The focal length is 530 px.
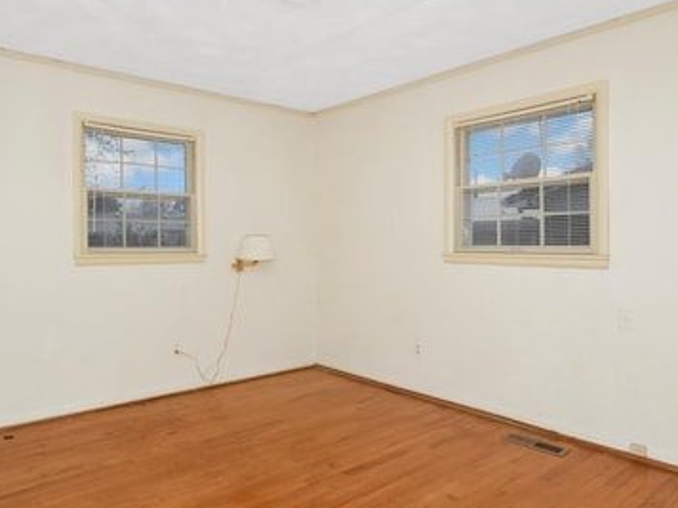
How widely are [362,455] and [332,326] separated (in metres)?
2.16

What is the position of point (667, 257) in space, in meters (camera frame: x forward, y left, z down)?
(3.37, -1.86, 0.02)

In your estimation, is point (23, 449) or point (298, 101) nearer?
point (23, 449)

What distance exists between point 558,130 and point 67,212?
355 cm

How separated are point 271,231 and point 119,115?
1.79 meters

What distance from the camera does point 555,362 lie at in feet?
12.5

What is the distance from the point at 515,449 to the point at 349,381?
179 cm

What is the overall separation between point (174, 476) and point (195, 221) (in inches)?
90.8

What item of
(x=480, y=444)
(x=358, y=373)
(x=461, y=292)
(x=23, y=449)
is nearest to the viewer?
(x=23, y=449)

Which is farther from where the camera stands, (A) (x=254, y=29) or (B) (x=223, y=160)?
(B) (x=223, y=160)

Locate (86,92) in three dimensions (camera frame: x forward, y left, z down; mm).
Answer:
(3770, 1937, -1239)

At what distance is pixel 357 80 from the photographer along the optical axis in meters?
4.48

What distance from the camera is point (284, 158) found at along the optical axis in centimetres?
521

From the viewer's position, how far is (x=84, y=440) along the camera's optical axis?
3.23 meters

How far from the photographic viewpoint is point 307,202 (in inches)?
214

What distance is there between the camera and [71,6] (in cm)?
282

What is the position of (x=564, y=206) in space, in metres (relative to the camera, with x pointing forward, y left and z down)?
(3.85, -1.49, -0.32)

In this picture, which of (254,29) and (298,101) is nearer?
(254,29)

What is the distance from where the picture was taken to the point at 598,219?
11.9 feet

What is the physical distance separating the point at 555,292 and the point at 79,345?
3.43 meters

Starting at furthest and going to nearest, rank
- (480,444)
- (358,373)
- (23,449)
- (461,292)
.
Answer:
1. (358,373)
2. (461,292)
3. (480,444)
4. (23,449)

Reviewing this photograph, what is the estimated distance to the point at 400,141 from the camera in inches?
186

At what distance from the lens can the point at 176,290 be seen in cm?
433
